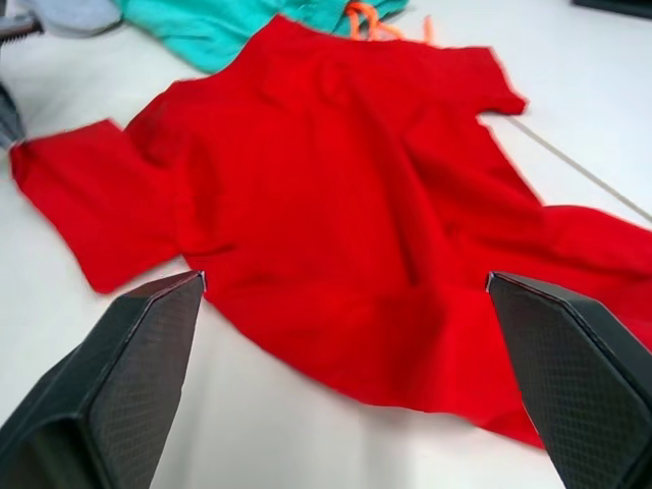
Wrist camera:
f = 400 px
[request] Please determine how far apart the spot at pixel (144, 460) and the spot at pixel (130, 387) are. Use mm. Roughly is fine.
[reply] 14 millimetres
[request] What's the z-distance of the spot at pixel (539, 175) from the camera (mm)? Roughly is fine.
[reply] 279 millimetres
[request] Based on this photo, what's the distance between the spot at pixel (600, 432) and the spot at pixel (597, 321) (mm)? Roughly is fine.
[reply] 18 millimetres
[request] If I drew a straight line from the spot at pixel (539, 175) to the spot at pixel (211, 297), how long would it be (mm)? Roughly is fine.
[reply] 235 millimetres
[request] How do the spot at pixel (211, 297) and the spot at pixel (144, 460) compare, which is closer to the camera?
[reply] the spot at pixel (144, 460)
